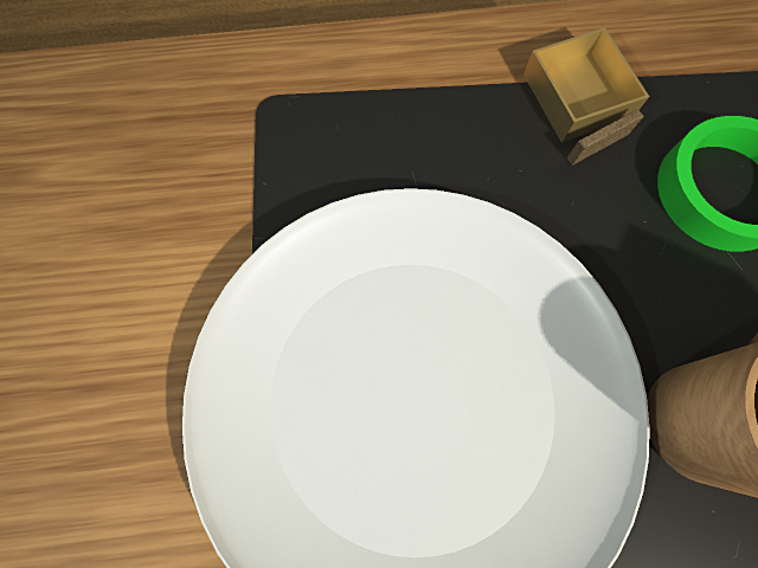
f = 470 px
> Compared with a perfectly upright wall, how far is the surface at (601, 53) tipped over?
Roughly 0 deg.
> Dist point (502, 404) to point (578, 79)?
Roughly 10 inches.
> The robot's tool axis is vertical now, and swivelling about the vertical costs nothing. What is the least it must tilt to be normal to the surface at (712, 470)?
Roughly 87 deg.
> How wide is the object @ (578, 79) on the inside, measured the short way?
Roughly 2 inches.
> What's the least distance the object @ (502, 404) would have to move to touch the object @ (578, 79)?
Roughly 3 inches.
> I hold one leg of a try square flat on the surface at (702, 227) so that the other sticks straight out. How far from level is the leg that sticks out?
Roughly 0 deg.
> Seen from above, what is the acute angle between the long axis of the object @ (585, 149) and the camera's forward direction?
Roughly 61 deg.
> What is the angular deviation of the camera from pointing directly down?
Roughly 17 deg.
